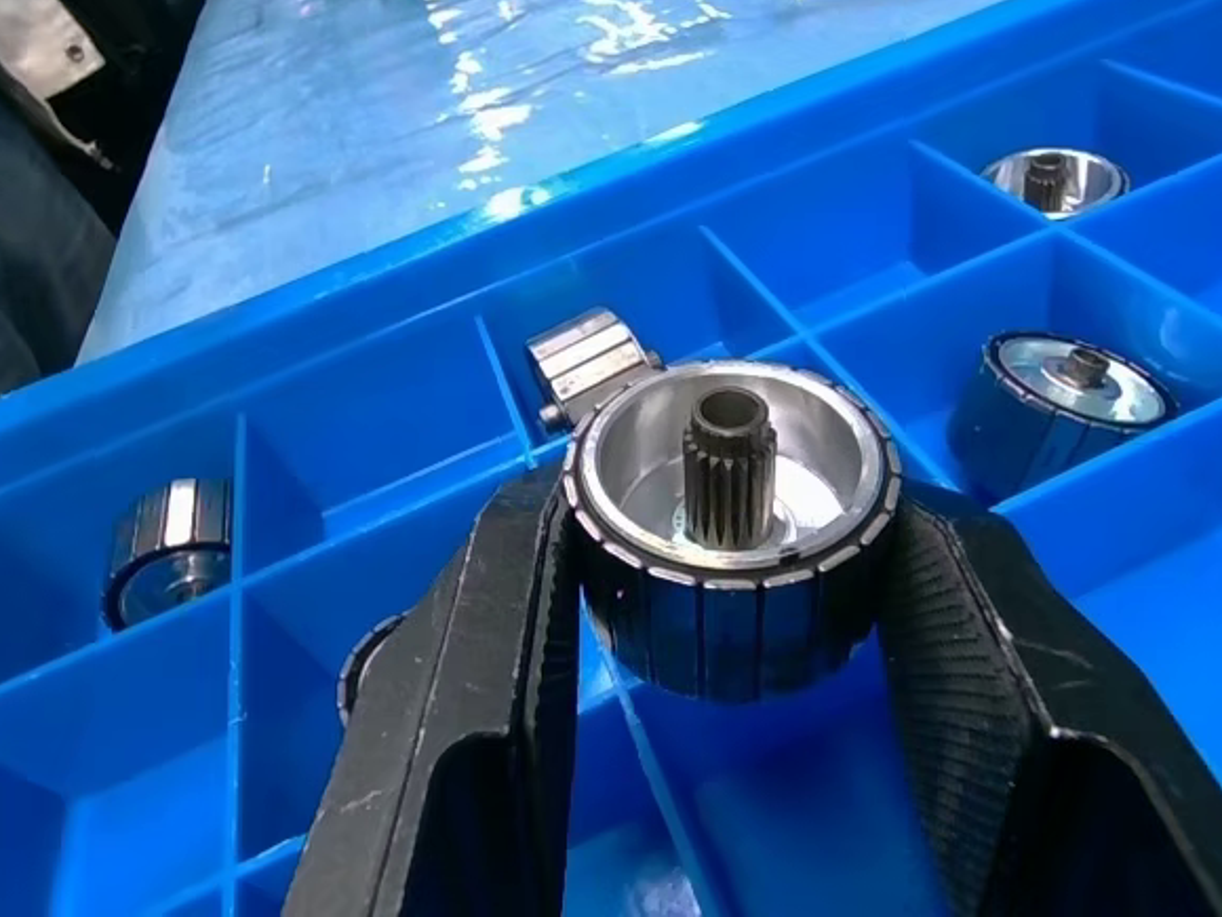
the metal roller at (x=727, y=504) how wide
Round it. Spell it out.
Three centimetres
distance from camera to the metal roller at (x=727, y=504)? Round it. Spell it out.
Eight centimetres
